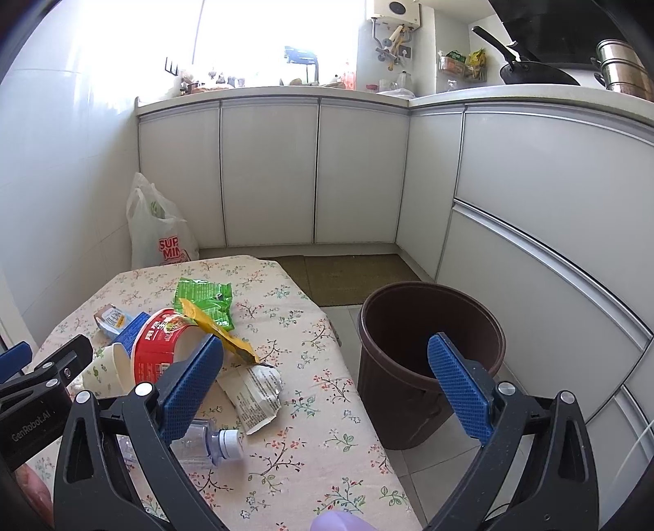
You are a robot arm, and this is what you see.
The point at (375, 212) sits 113.3 cm from the camera.
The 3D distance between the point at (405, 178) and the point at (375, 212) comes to 21.5 cm.
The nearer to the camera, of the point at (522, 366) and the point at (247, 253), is the point at (522, 366).
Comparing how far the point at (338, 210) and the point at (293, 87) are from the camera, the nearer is the point at (293, 87).
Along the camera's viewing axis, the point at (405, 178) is 106.8 cm out.
